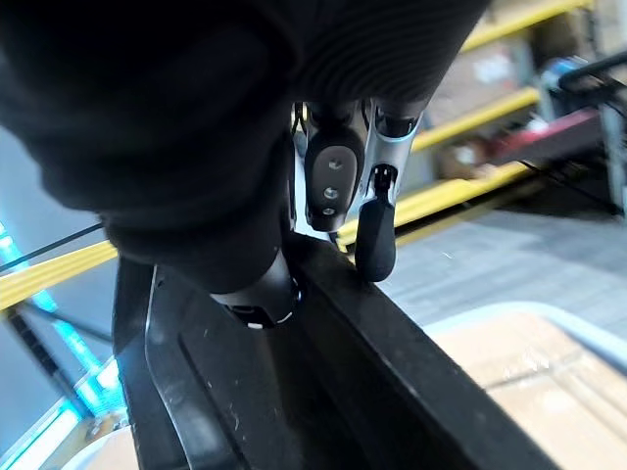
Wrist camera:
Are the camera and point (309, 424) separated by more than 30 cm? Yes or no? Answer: no
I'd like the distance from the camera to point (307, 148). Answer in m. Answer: Along the camera's viewing axis, point (307, 148) is 0.093 m out.
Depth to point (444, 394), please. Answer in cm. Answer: Point (444, 394) sits 8.0 cm from the camera.
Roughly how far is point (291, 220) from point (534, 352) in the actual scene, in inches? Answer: Measured point to point, point (291, 220) and point (534, 352) are 8.7 in apart.
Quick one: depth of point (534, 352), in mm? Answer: The depth of point (534, 352) is 213 mm.
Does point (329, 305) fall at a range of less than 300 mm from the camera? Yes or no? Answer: yes
